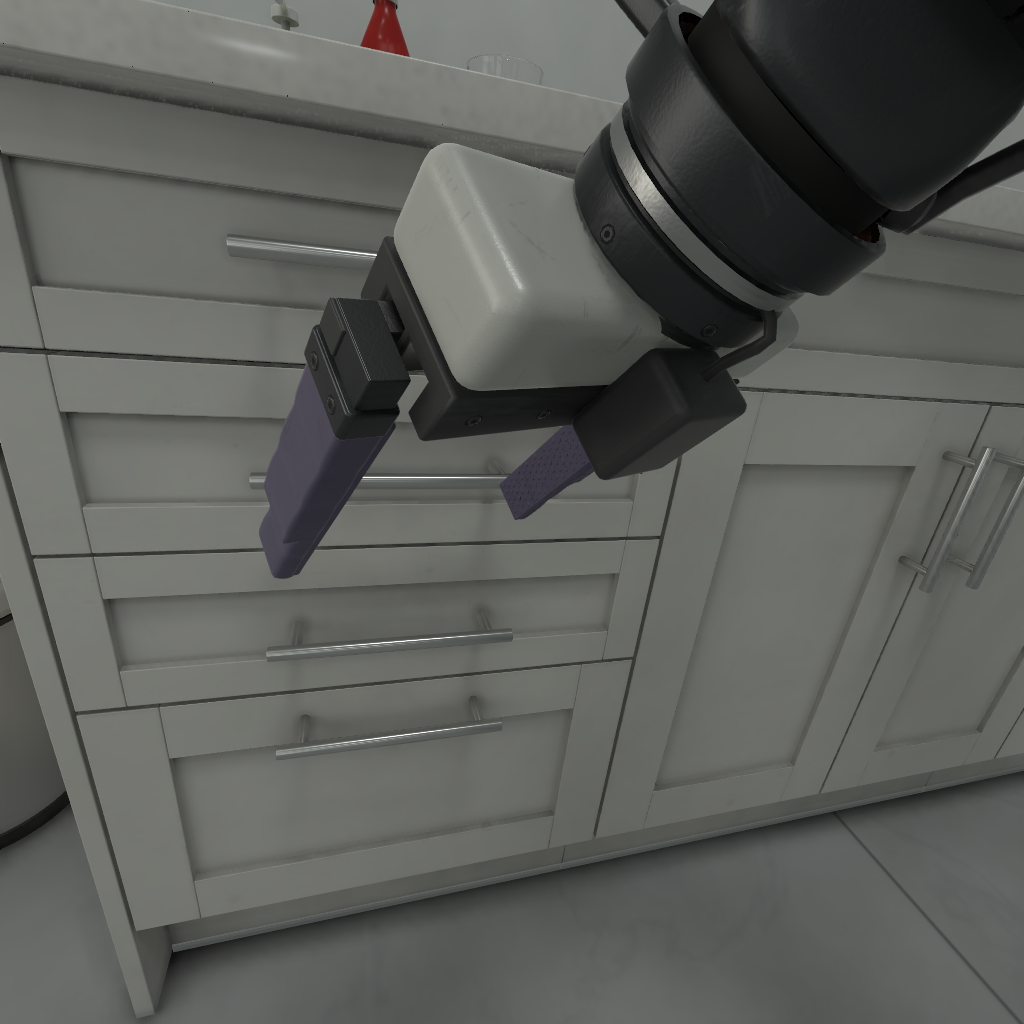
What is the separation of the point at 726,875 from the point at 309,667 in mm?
745

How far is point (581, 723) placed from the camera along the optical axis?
1.978 ft

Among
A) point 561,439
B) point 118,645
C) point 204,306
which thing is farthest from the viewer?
point 118,645

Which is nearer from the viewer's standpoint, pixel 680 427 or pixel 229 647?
pixel 680 427

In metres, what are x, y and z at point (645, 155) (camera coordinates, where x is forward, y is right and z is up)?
(0.111, 0.028, 0.074)

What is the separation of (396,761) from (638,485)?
1.243ft

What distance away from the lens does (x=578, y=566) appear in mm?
515

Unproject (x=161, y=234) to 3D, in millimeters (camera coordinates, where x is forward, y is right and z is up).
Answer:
(338, -221, 175)

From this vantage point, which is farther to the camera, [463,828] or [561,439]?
[463,828]

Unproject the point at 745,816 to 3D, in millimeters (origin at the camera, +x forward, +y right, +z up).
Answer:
(888, 386, -504)

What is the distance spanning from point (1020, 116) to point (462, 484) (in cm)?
147.6

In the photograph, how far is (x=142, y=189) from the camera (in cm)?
32.7

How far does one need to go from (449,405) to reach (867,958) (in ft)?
3.341

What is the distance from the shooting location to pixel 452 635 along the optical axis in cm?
46.0

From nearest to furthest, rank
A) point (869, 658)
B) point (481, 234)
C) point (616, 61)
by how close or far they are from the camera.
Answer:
point (481, 234), point (869, 658), point (616, 61)

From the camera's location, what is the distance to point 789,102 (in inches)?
3.63

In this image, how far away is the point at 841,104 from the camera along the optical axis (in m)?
0.090

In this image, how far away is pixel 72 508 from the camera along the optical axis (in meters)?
0.380

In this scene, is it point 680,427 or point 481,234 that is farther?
point 680,427

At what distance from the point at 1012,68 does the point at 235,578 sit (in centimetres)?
47.6

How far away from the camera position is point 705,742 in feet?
2.259

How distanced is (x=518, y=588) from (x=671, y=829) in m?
0.593

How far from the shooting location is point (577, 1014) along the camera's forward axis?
648mm
